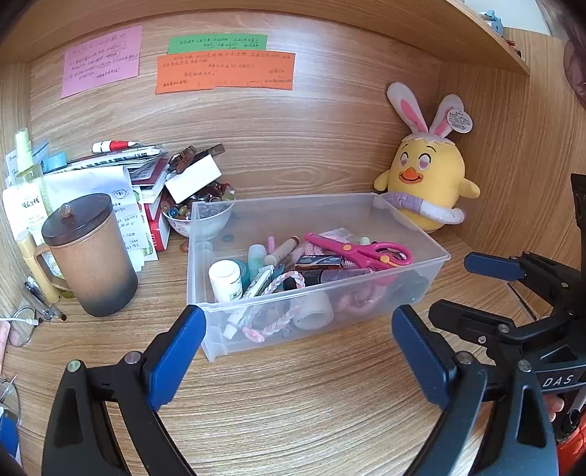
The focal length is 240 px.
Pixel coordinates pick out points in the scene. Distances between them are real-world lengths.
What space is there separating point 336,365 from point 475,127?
1.487 ft

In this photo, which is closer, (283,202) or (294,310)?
(294,310)

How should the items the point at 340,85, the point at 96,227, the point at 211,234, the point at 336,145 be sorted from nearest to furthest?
1. the point at 96,227
2. the point at 211,234
3. the point at 340,85
4. the point at 336,145

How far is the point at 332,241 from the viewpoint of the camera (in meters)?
0.275

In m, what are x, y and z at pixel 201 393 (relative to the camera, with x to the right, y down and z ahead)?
(-0.076, 0.128, 0.158)

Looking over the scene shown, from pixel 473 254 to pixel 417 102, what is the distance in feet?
1.217

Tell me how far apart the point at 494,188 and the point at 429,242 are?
225 millimetres

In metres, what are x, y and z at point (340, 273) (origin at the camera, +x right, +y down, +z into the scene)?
(0.044, 0.033, 0.220)

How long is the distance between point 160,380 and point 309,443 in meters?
0.139

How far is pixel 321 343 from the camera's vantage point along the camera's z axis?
0.699 feet

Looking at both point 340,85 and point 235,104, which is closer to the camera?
point 235,104

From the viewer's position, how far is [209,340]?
0.558 ft

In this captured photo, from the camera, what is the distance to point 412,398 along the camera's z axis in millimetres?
159

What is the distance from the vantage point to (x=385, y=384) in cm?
17.3

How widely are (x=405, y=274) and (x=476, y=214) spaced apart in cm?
29.2

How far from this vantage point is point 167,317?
21.9cm

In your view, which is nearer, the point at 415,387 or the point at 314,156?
the point at 415,387

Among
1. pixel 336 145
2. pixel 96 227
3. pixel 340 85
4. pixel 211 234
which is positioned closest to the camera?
pixel 96 227

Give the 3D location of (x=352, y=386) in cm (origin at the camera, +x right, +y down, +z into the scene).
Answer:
(5.0, 12.8, 17.4)

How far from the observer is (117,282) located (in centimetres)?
19.8

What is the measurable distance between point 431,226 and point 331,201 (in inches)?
7.31

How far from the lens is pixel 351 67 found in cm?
32.2

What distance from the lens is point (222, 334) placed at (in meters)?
0.169
